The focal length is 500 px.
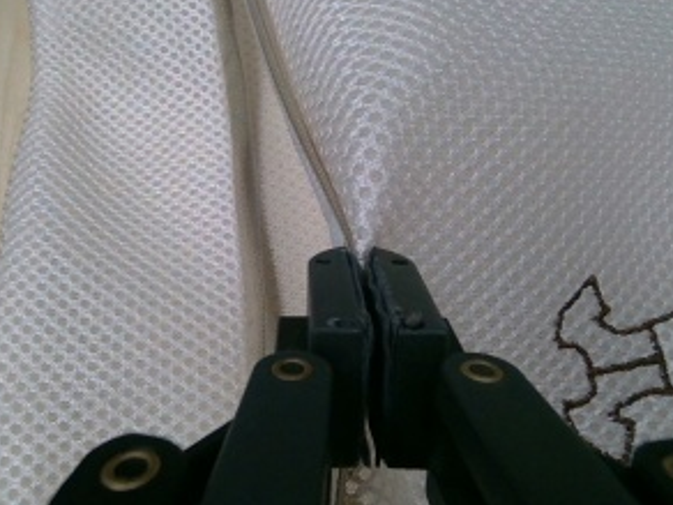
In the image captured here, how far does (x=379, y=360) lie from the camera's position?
8.4cm

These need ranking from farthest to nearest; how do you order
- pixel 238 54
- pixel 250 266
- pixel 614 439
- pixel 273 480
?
pixel 238 54, pixel 250 266, pixel 614 439, pixel 273 480

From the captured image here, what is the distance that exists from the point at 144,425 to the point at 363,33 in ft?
0.389

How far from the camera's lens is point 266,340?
0.145m

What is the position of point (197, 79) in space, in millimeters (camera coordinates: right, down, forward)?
(-48, -60, 170)

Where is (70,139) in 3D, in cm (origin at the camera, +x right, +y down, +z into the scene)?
(-9.0, -3.8, 16.3)

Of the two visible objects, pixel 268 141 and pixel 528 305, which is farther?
pixel 268 141

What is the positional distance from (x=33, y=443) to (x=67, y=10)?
0.499 ft

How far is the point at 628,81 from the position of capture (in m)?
0.172

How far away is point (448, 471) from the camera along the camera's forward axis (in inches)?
2.79

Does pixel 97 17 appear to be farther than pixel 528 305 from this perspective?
Yes

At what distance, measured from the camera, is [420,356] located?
0.076 m

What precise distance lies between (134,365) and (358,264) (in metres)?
0.065

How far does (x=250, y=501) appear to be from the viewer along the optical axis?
0.162ft

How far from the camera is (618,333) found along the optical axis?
146 mm

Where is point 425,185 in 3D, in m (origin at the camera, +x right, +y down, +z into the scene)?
(0.024, -0.018, 0.139)

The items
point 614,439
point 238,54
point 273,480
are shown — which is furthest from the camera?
point 238,54

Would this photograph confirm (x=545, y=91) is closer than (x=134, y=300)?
No

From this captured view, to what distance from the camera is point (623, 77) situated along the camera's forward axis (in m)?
0.172

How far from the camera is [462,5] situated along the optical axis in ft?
0.520

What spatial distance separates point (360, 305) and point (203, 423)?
0.062 metres

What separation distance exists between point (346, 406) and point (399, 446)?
10 millimetres

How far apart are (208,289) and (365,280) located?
5.9 centimetres
